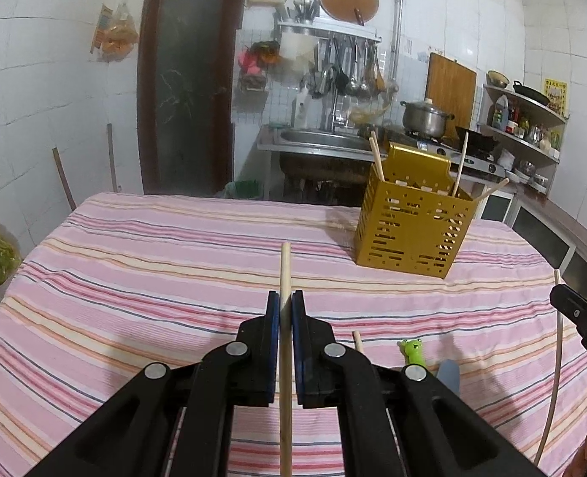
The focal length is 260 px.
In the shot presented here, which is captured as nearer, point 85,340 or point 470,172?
point 85,340

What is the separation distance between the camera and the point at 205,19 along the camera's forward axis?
1.062m

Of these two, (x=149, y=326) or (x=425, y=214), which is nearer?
(x=149, y=326)

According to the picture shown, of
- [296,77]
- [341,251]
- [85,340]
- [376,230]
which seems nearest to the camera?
[85,340]

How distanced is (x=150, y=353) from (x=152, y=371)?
184 millimetres

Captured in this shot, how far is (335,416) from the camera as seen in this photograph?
0.178m

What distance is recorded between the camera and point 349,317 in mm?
274

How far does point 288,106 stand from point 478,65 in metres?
1.504

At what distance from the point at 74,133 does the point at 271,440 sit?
1.622 meters

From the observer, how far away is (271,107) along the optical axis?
1388 millimetres

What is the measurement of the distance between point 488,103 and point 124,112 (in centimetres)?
259.6

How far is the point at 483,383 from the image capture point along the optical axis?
19.3cm

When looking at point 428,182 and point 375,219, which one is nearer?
point 375,219

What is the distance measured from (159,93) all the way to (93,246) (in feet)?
4.728

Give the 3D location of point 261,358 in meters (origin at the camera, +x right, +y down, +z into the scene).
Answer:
(-0.009, 0.037, 0.074)

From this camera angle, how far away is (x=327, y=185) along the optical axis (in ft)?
3.942

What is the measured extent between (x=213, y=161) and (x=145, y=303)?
1.470 m

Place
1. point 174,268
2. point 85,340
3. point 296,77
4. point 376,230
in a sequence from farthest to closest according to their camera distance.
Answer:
point 296,77 > point 376,230 > point 174,268 > point 85,340

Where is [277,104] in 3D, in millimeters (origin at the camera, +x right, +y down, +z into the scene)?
(-89, -782, 1381)

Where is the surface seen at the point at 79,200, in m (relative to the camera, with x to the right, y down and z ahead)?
(-1.231, -0.217, 1.121)

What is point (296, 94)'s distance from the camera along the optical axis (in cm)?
135.0

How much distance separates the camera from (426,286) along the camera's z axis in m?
0.329

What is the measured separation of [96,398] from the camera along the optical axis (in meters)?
0.143
